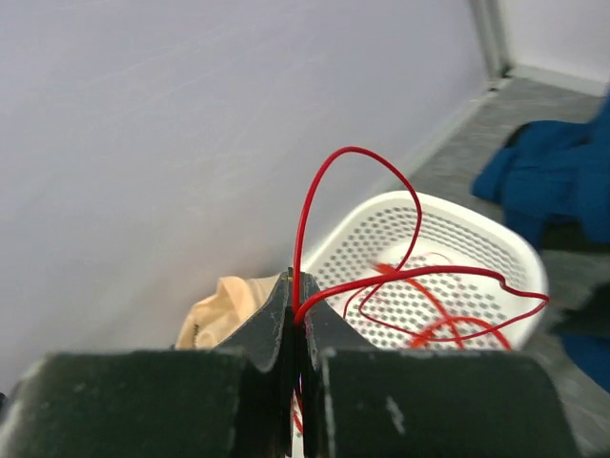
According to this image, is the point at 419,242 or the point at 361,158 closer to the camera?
the point at 419,242

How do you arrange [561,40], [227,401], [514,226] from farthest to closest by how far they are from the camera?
1. [561,40]
2. [514,226]
3. [227,401]

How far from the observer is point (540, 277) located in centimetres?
31.2

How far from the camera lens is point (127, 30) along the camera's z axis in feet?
1.29

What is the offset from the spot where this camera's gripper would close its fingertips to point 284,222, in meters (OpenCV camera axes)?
(-0.029, -0.032, 0.470)

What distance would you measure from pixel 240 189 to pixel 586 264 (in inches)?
16.96

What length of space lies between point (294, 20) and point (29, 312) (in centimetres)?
53.3

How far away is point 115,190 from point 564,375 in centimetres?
53.4

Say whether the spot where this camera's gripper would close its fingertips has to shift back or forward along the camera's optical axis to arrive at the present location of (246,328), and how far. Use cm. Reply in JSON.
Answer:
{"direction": "back", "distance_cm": 5.8}

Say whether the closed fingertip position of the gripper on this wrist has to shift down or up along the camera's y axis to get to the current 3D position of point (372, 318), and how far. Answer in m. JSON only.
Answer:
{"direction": "down", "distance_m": 0.091}

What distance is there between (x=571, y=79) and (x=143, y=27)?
21.89 inches

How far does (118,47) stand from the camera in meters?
0.40

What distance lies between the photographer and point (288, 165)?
1.851 feet

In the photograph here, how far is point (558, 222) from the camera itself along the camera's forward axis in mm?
364

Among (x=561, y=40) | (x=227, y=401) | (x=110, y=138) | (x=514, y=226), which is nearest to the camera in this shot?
(x=227, y=401)

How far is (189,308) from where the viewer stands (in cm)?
63.4

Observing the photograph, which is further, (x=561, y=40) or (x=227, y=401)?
(x=561, y=40)

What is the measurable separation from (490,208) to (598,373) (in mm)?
212

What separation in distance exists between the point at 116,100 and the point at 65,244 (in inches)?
8.09

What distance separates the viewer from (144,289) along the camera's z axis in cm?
57.6

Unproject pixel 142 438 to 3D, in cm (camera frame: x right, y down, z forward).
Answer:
(-1.3, 1.7, 3.0)

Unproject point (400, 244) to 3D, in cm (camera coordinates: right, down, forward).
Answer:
(13.1, 2.0, 49.9)

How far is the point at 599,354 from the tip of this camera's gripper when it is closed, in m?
0.30

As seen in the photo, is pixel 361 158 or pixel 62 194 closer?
pixel 62 194

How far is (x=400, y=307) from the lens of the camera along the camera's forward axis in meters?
0.46

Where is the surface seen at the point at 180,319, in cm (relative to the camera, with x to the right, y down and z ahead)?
(-21.1, 15.4, 63.9)

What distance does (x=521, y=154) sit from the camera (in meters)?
0.45
